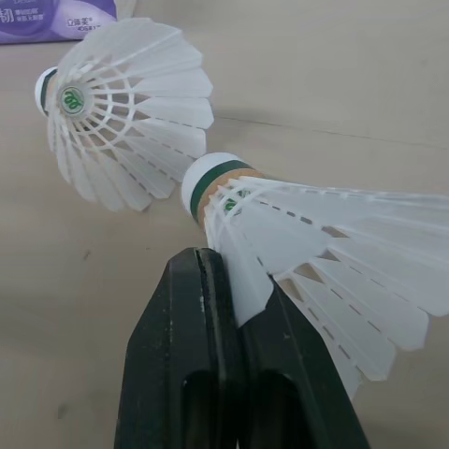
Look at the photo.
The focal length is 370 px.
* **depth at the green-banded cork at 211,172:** 12.2 centimeters
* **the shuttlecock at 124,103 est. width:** 7.0 centimeters
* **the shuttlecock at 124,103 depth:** 15.2 centimeters
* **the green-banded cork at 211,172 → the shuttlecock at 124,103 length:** 5.6 centimeters
